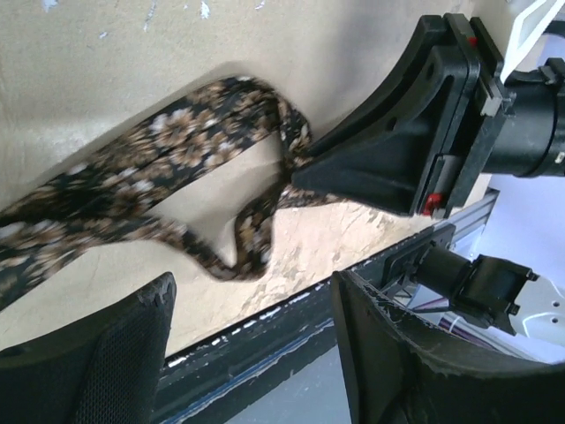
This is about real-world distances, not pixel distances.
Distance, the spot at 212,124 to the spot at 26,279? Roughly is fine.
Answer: Best guess: 12 cm.
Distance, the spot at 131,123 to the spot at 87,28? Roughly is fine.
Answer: Best guess: 4 cm.
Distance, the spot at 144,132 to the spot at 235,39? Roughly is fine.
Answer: Best guess: 7 cm.
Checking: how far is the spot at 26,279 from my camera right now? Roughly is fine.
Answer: Estimated at 17 cm.
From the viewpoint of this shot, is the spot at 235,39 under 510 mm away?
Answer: yes
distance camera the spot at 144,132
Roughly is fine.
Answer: About 19 cm.
